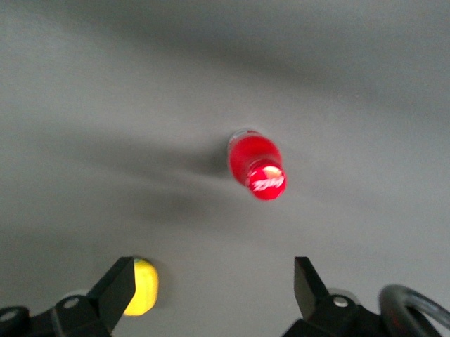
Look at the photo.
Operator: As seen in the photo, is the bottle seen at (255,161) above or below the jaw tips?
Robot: above
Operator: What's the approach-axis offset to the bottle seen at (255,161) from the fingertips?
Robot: approx. 0.050 m
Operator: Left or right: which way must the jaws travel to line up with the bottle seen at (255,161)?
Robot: right
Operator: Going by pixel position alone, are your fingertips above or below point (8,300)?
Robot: above
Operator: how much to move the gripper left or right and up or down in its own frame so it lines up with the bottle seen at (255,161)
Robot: right 0.029 m, up 0.053 m
